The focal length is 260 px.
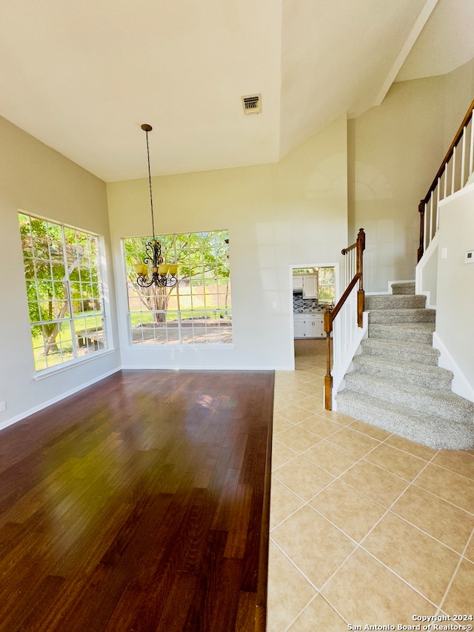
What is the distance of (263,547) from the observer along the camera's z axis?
1521 mm

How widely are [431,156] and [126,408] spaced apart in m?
6.49

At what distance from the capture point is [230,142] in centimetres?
395

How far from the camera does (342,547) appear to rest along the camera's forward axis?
1495 millimetres

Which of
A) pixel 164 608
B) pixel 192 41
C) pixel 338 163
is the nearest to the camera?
pixel 164 608

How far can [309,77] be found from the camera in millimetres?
2963

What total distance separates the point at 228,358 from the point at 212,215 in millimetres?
2748

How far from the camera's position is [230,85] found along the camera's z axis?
113 inches

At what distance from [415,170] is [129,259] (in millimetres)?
5642

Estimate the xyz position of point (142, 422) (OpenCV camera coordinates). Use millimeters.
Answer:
(-1153, 1302, 3125)

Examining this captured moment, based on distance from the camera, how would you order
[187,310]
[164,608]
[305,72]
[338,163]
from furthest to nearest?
[187,310], [338,163], [305,72], [164,608]

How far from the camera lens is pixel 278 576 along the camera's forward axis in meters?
1.37

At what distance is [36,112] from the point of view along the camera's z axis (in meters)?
3.09

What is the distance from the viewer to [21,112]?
307cm

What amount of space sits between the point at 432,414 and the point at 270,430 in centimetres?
159

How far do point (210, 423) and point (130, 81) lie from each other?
386 centimetres

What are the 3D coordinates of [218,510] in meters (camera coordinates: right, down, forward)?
(-0.13, 1.37, 1.80)

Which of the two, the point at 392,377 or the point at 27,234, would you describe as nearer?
the point at 392,377

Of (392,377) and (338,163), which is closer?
(392,377)

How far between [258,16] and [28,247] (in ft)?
12.3

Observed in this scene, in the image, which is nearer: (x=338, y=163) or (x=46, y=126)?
(x=46, y=126)

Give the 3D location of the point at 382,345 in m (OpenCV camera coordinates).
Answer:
(1.77, 0.36, 3.11)

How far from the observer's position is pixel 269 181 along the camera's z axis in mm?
4609
